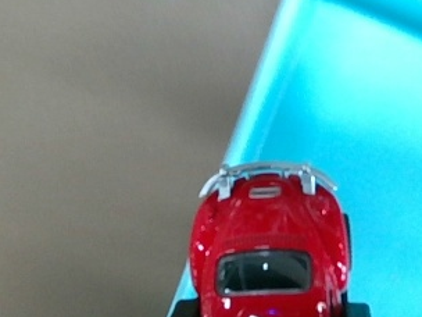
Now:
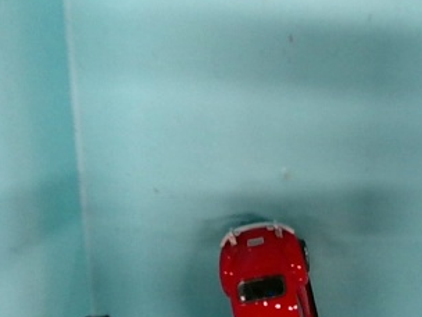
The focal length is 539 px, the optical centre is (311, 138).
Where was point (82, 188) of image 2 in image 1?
hidden
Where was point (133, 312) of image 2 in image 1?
out of view
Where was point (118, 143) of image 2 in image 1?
hidden
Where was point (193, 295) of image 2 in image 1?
out of view
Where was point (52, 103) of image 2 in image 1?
hidden
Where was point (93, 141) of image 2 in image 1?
hidden
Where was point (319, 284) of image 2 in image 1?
out of view
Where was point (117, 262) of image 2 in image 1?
hidden
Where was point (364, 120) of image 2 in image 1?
out of view
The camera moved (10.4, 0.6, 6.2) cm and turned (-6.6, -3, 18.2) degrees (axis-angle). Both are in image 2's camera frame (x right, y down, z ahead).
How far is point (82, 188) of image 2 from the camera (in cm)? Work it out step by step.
Same point in image 1: hidden, so can't triangulate
Depth by eye ~ 28.5 cm
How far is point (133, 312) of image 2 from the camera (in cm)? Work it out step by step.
Same point in image 1: out of view, so can't triangulate
Depth by eye ~ 31.1 cm
